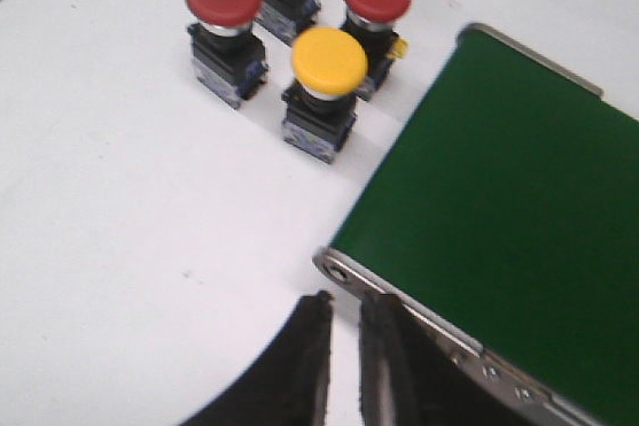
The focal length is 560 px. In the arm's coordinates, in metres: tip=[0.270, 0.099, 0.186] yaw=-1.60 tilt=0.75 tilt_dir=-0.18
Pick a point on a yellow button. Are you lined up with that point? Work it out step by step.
Yellow button: at (329, 60)
Where the gripper would land if lowered straight down: (279, 404)
Error right in the image ≈ 0.008 m
Error up in the image ≈ 0.159 m
Image right, in the arm's axes = (cos(yaw), sin(yaw)) = (cos(-1.60), sin(-1.60)) = (-0.029, -1.000)
Image up, in the arm's axes = (-sin(yaw), cos(yaw)) = (1.000, -0.029)
Move = error right × image right + error up × image up = 0.008 × (-0.029, -1.000) + 0.159 × (1.000, -0.029) = (0.159, -0.013) m
Target = tip + move = (0.270, 0.099) + (0.159, -0.013) = (0.429, 0.086) m
Distance to move = √(0.159² + (-0.013)²) = 0.160 m
Lined up (within 0.02 m)? 0.160 ≥ 0.02, so no
